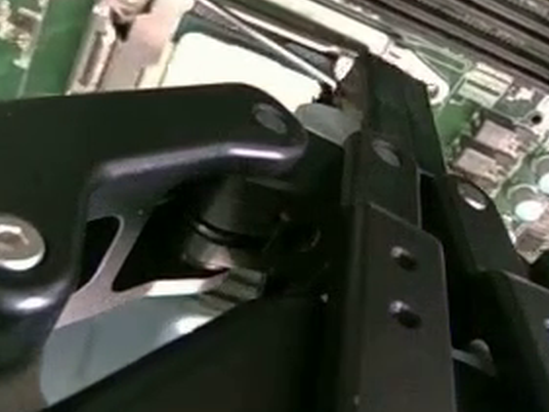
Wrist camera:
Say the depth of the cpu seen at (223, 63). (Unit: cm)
19.8cm

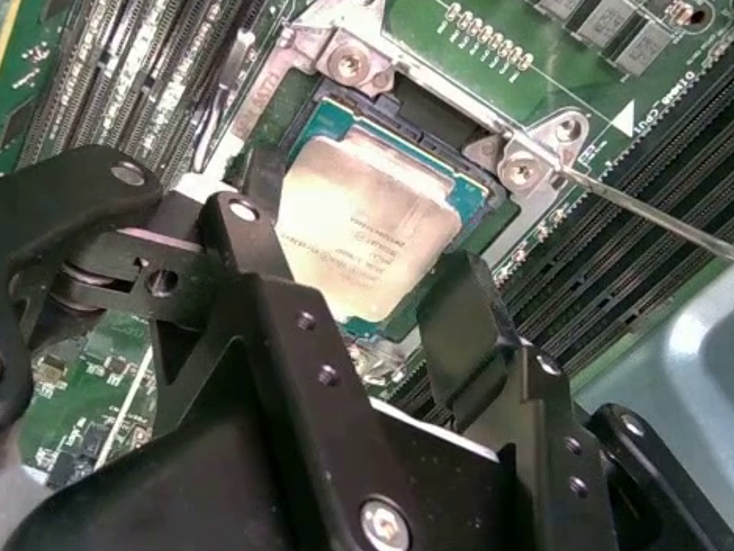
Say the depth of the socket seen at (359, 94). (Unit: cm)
13.5cm

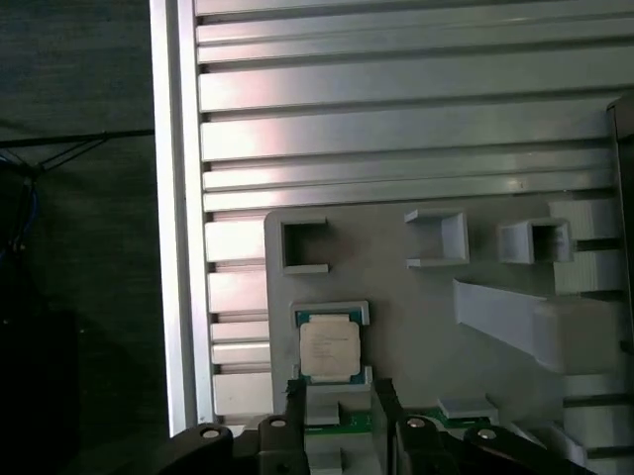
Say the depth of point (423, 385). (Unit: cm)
29.5cm

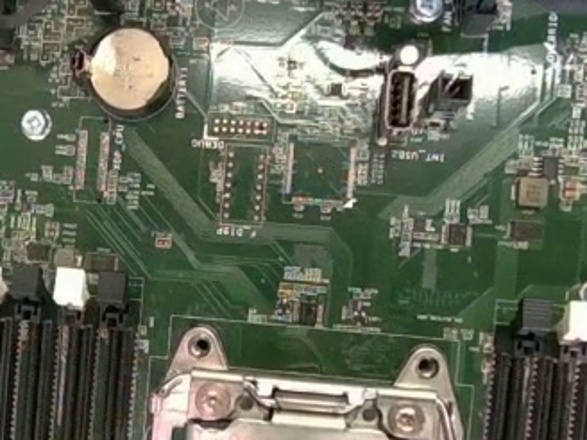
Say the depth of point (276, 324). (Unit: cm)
17.5cm

